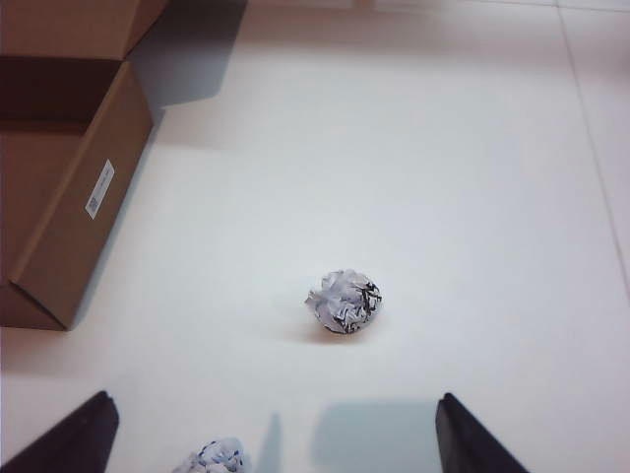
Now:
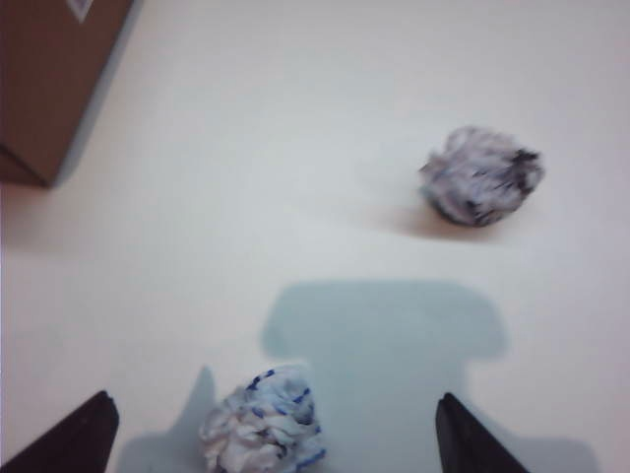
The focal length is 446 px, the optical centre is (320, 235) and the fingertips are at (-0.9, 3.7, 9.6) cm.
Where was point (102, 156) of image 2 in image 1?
[104, 305]
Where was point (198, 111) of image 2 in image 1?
[167, 271]
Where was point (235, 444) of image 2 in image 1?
out of view
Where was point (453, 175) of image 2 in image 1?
[327, 303]
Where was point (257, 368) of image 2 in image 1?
[205, 441]
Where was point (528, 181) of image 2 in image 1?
[370, 304]
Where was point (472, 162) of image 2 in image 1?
[341, 292]
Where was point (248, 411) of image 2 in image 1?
[196, 463]
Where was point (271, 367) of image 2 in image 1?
[213, 439]
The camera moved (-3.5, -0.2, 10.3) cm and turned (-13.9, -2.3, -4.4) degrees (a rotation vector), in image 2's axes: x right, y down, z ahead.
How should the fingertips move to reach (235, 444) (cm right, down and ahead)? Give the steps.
Match in image 1: out of view, so can't triangulate
Depth ~ 13.0 cm
Right of the camera = (x - centre x) * depth / focal length = (235 - 320) * 13.0 / 446 = -2.5 cm
Down from the camera = (y - centre y) * depth / focal length = (444 - 235) * 13.0 / 446 = 6.1 cm
Offset = (right, down, depth) - fingertips = (-2.5, 6.1, 13.0) - (-0.9, 3.7, 9.6) = (-1.6, 2.4, 3.4) cm
Between the fingers? no
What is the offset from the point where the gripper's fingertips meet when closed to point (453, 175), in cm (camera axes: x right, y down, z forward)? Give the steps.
Match in image 1: (327, 303)
Lens distortion: small
Corrected for the turn = (327, 303) rotated by (13.9, 2.3, 4.4) degrees = (344, 195)
Disparity in x = 344 - 453 = -109 px
Pixels from centre = 344 - 320 = 24 px
Depth = (focal length * move right - pixels from centre * move ahead) / disparity = (446 * (-3.5) - 24 * 10.3) / (-109) = (-1561 - 247.2) / (-109) = -1808.2 / (-109) = 16.6 cm
Right of the camera = (x - centre x) * depth / focal length = (453 - 320) * 16.6 / 446 = 5.0 cm
Down from the camera = (y - centre y) * depth / focal length = (175 - 235) * 16.6 / 446 = -2.2 cm
Offset = (right, down, depth) - fingertips = (5.0, -2.2, 16.6) - (-0.9, 3.7, 9.6) = (5.9, -5.9, 7.0) cm
Between the fingers? no
